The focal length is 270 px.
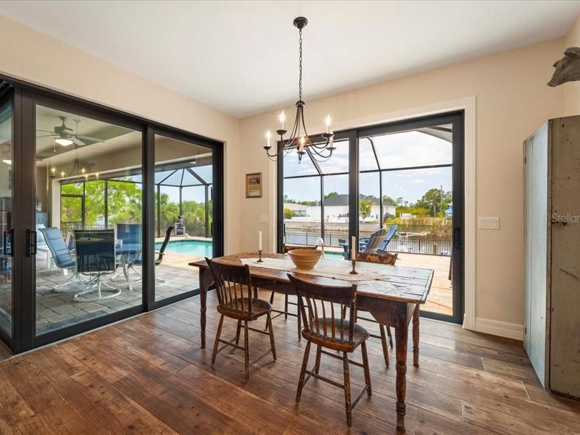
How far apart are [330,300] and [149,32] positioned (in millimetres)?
2691

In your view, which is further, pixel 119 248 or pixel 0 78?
pixel 119 248

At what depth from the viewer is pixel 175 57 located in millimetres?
2761

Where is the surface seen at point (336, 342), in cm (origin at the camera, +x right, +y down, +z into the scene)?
(28, 76, 168)

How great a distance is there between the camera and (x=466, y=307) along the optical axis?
9.90 ft

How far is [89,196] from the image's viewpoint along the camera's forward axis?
290cm

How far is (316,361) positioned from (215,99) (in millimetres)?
3513

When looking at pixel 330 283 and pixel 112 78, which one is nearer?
pixel 330 283

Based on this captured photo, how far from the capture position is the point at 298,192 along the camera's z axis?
430 centimetres

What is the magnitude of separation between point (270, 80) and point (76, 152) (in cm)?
230

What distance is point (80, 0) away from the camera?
77.8 inches

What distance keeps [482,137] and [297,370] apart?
289 cm

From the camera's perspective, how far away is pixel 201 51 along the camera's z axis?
2687mm

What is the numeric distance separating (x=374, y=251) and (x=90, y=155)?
11.1 ft

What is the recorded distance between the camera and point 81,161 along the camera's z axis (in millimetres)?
2833

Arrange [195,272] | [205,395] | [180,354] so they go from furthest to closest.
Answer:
[195,272] → [180,354] → [205,395]

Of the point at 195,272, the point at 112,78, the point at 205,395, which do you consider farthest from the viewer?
the point at 195,272

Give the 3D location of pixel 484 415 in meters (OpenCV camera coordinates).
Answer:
(1.19, 1.22, 1.75)

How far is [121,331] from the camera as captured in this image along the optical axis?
2.77 meters

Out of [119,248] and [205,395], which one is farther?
[119,248]

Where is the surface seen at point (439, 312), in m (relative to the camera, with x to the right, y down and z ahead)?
(1.78, 1.14, 3.39)

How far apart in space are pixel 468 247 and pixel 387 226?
986 millimetres

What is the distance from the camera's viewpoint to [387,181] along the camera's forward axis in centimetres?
379
